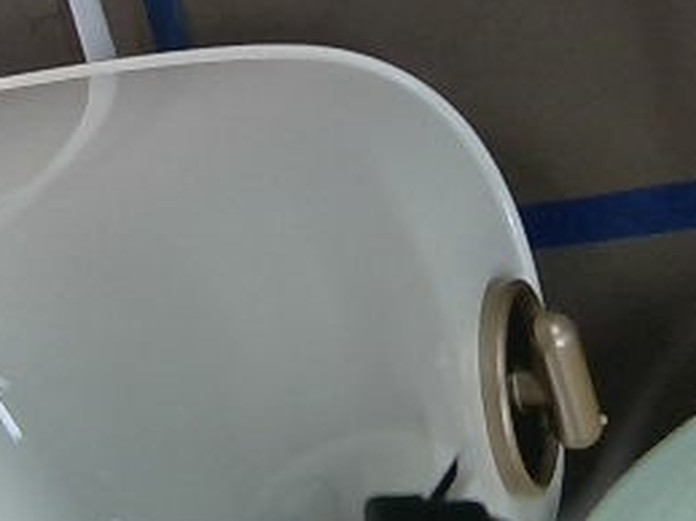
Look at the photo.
Depth of the spot at pixel (385, 22) minus depth of the spot at pixel (420, 283)? -> Something like 5.7 centimeters.
Please identify which of the spot at pixel (251, 422) and the spot at pixel (501, 492) is nearest the camera. -> That's the spot at pixel (251, 422).
Estimate depth: the spot at pixel (382, 234). -> About 20.7 centimeters.
Which is more close to camera, the spot at pixel (638, 304) or the spot at pixel (399, 431)? -> The spot at pixel (399, 431) is nearer the lens.
How distant is the spot at pixel (385, 22) from the spot at pixel (251, 422)? -> ~12.8 centimeters
The spot at pixel (399, 431) from the spot at pixel (382, 234), distance? -> 3.4 centimeters or so.
Distance between the spot at pixel (420, 283) and the spot at pixel (638, 304) please -> That's roughly 7.5 centimeters.
